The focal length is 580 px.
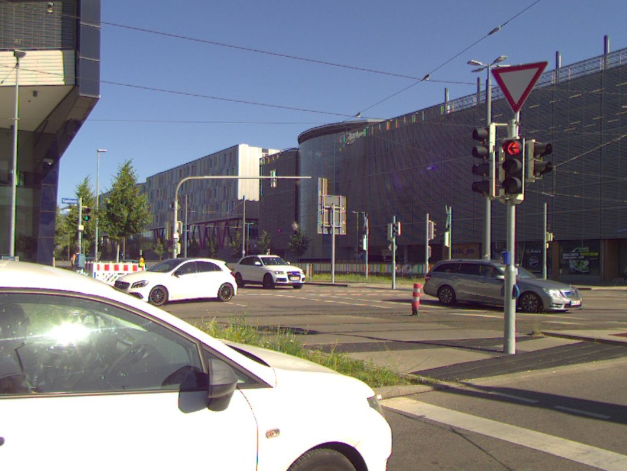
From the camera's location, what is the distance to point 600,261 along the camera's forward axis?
67372 mm

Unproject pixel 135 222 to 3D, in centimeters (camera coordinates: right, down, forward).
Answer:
(-1100, -77, 3461)

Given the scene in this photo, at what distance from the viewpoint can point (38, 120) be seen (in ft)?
105

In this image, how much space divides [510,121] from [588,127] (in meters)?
81.7

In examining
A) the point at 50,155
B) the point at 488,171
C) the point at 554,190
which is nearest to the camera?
the point at 488,171

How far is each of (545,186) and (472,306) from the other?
58979mm

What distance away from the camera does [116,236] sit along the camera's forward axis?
115 ft

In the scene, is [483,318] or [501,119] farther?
[483,318]

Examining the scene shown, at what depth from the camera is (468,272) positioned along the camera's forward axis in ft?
64.6

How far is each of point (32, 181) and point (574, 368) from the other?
30182mm

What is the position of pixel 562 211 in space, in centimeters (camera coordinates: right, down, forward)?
(2744, -250, 7016)

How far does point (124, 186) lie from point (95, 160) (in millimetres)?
5821

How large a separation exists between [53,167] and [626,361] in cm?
2822

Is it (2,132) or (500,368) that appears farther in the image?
(2,132)

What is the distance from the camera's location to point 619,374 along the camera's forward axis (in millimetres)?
7792

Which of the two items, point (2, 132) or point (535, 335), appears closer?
point (535, 335)

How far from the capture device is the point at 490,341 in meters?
10.1

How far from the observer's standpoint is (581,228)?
68.8 meters

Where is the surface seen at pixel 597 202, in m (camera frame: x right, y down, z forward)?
(29.78, -3.30, 67.40)

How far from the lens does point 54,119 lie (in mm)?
30325

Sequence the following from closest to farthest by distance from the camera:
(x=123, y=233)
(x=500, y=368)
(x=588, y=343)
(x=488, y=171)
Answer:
(x=500, y=368), (x=488, y=171), (x=588, y=343), (x=123, y=233)

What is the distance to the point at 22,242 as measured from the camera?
31.5m

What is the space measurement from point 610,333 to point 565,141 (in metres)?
64.5
